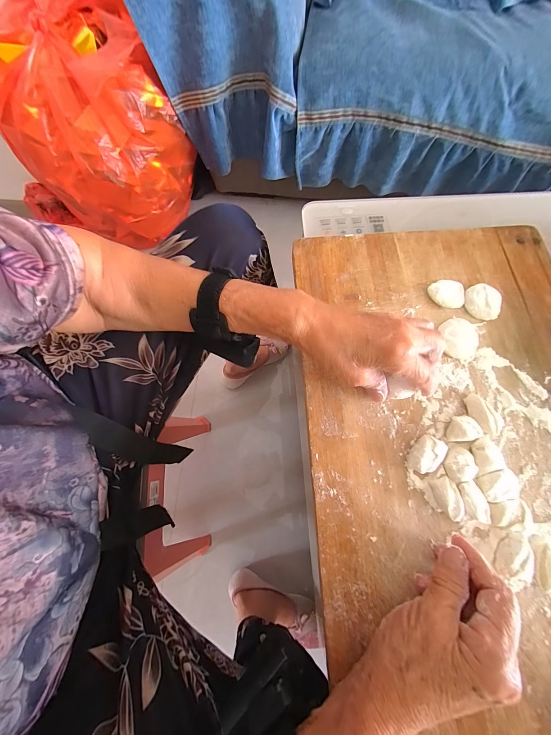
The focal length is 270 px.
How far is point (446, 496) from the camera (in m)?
0.236
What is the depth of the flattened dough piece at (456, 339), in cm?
29.5
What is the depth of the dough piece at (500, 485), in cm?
24.9
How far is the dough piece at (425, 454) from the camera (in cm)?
25.6
